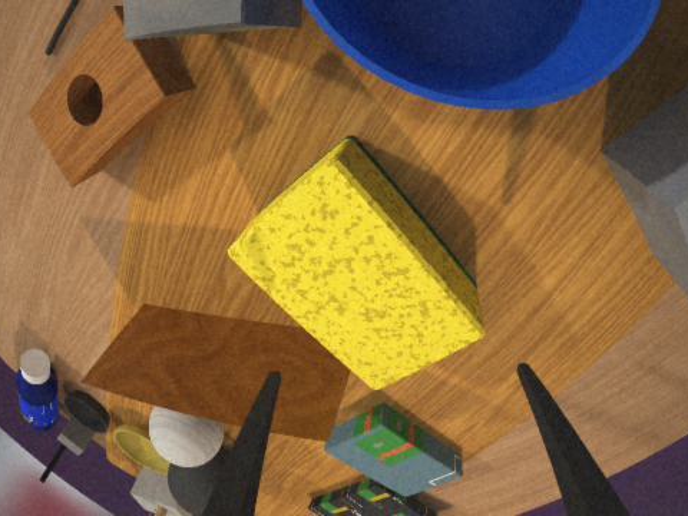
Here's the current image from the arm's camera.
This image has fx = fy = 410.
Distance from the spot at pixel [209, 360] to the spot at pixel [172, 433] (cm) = 8.3
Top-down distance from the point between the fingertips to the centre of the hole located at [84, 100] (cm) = 18.2
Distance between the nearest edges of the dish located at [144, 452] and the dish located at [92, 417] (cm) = 1.2
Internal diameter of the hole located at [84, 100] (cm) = 2.5
